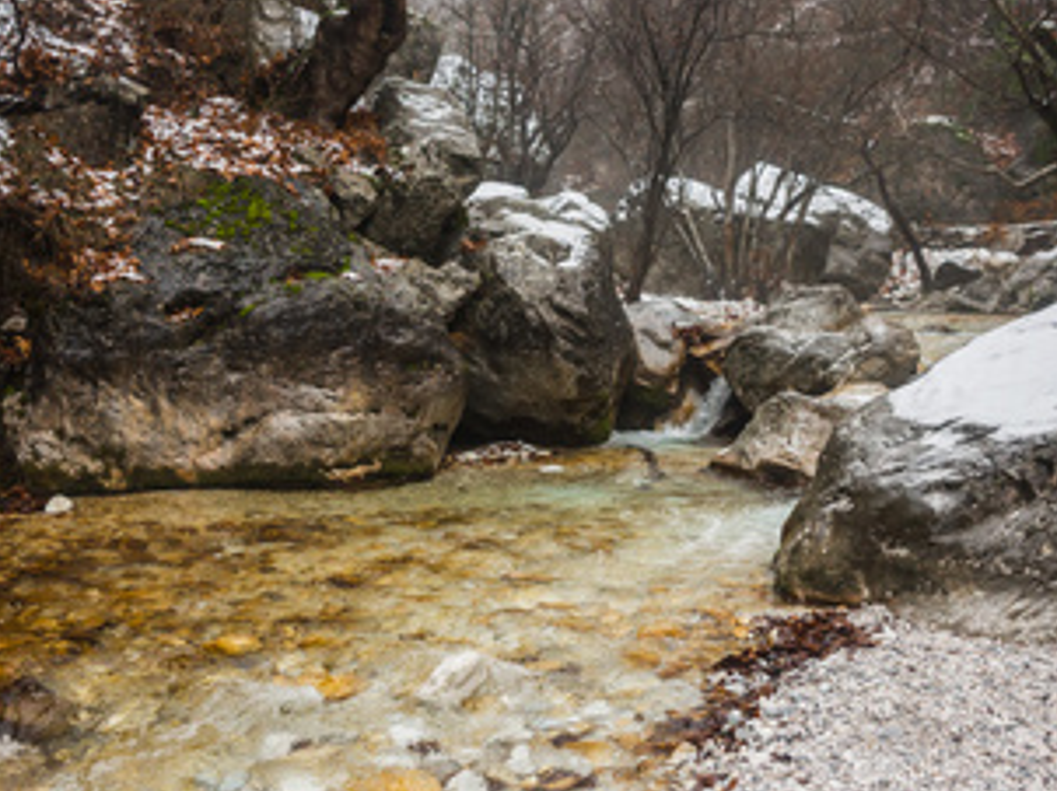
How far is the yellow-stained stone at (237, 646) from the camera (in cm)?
331.2
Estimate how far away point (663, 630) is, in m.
3.456
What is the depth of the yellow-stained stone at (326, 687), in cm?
297.3
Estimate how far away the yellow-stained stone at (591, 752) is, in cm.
247.9
